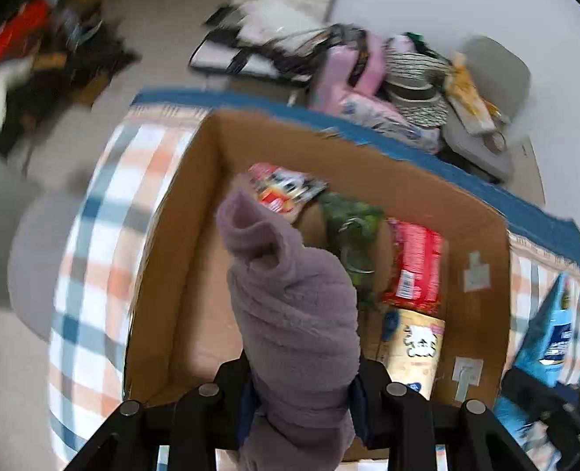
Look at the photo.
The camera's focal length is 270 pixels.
At which pixel can you see an open cardboard box, and how far away, in metres? (192, 214), 0.232 m
